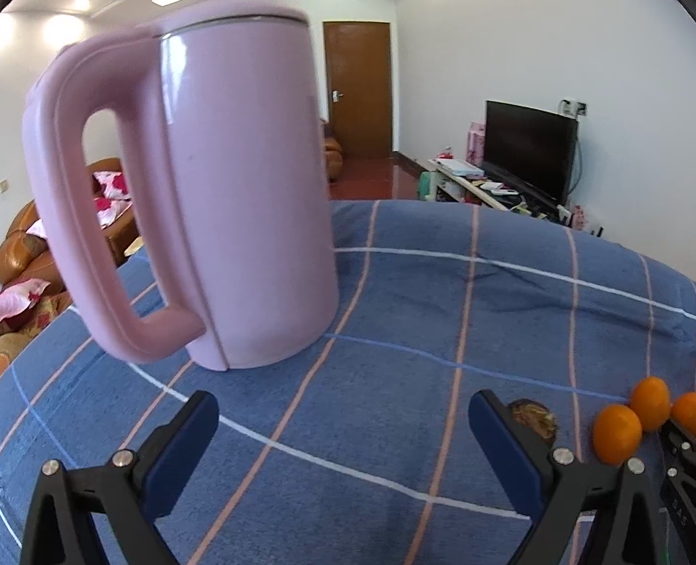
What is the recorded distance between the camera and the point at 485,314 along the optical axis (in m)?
0.209

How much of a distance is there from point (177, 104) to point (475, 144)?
7.302 ft

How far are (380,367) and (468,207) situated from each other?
162mm

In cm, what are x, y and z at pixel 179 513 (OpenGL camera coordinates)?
(-8.5, -11.4, -10.0)

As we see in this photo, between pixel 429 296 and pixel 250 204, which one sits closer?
pixel 250 204

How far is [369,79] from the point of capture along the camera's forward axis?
333.5 cm

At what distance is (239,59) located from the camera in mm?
99

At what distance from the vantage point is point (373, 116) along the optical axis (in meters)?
3.633

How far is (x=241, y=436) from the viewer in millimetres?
145

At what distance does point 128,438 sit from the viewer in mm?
135

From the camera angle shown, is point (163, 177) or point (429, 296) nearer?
point (163, 177)

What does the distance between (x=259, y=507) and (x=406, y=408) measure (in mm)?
96

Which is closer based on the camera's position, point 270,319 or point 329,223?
point 270,319

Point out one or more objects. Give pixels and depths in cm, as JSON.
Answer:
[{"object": "tall pink jug", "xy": [234, 192], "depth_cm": 13.1}, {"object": "blue checked cloth", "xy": [525, 305], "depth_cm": 20.2}]

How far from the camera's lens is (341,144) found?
379.2 centimetres

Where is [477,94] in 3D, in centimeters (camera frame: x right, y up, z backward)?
(99.1, 147.5, -184.8)

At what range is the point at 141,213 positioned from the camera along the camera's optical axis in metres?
0.122

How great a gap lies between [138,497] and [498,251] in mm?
253
